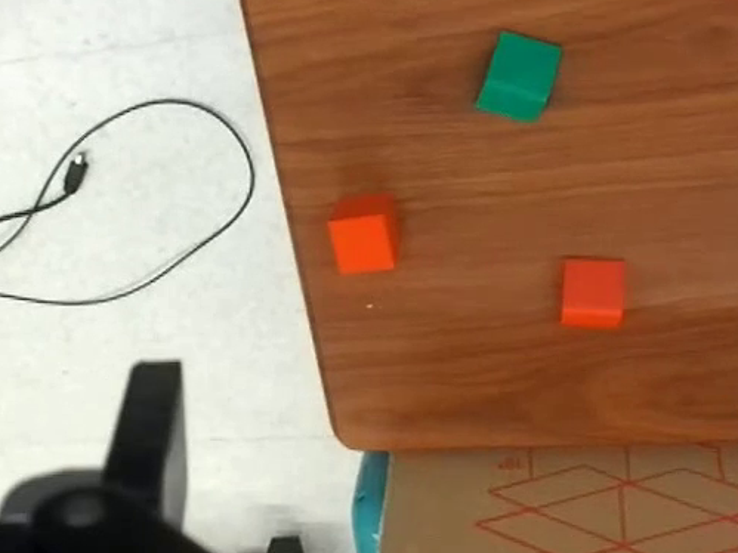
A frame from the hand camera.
depth reading for the orange square block located at (363, 237): 21.7 inches
nearer of pixel (576, 280) and pixel (228, 222): Pixel (576, 280)
the green block located at (519, 77) depth value: 19.9 inches
depth at pixel (442, 113): 21.0 inches
estimated 3D distance, the green block located at (519, 77) to the orange square block located at (363, 237): 4.4 inches
3D dist pixel (525, 431) to pixel (213, 272): 37.4 inches
camera-to-pixel (194, 250) distance: 58.8 inches
nearer to lens (pixel (525, 431) / pixel (93, 30)): Pixel (525, 431)
